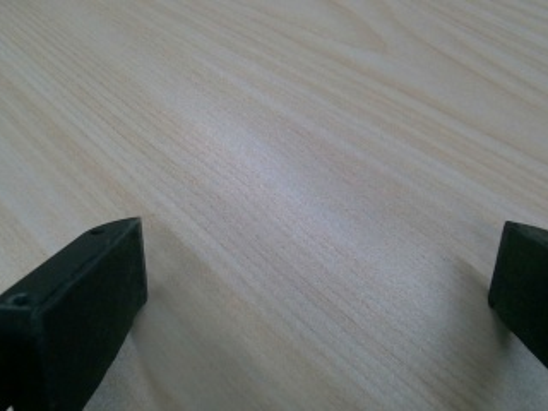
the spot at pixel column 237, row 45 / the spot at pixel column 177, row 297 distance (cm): 9.8
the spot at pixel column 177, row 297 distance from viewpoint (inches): 3.9
